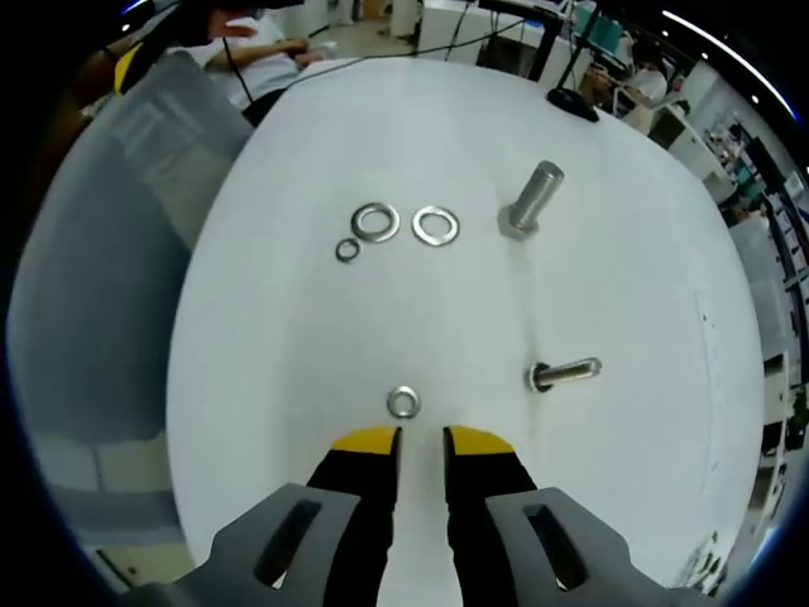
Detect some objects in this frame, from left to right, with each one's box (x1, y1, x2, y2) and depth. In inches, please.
metal washer: [351, 202, 401, 243], 7.2 in
metal washer: [387, 386, 421, 419], 5.9 in
metal washer: [412, 206, 460, 247], 7.5 in
silver metal bolt: [498, 161, 564, 240], 7.0 in
silver metal bolt: [526, 358, 602, 392], 5.8 in

